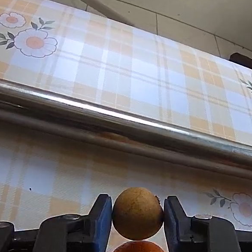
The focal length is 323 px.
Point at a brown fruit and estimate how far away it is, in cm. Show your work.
Location: (137, 213)
Opposite edges: (137, 187), (137, 240)
Size in the image = 240 - 187 = 53 px
True size ≈ 2.3 cm
Distance = focal length * true size / size in the image = 323 * 2.3 / 53 = 14.0 cm
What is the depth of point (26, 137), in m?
0.210
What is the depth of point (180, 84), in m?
0.310
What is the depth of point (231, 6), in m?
1.305
